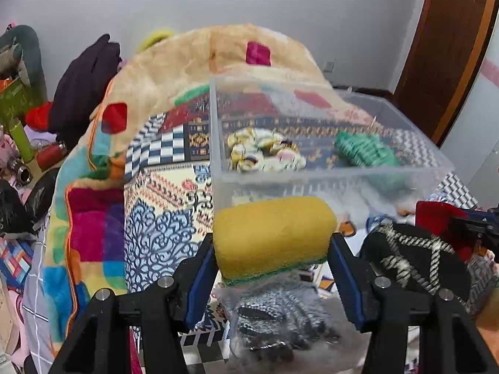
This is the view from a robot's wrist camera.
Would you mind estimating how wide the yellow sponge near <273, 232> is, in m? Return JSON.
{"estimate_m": 0.036}
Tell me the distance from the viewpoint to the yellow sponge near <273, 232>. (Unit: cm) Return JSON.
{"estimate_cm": 10.0}
